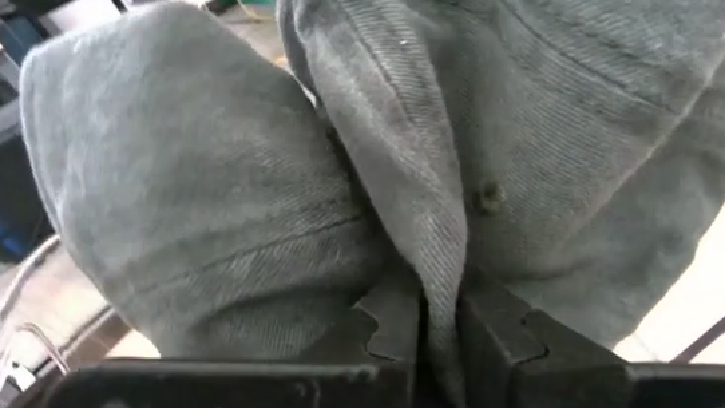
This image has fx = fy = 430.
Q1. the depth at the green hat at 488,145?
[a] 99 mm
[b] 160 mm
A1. a

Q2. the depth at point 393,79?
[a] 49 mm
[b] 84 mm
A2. b

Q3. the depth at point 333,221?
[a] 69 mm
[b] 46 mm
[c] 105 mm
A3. c

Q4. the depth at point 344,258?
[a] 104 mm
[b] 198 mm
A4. a

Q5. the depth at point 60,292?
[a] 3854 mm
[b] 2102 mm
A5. b

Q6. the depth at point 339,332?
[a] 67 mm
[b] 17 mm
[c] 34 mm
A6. a

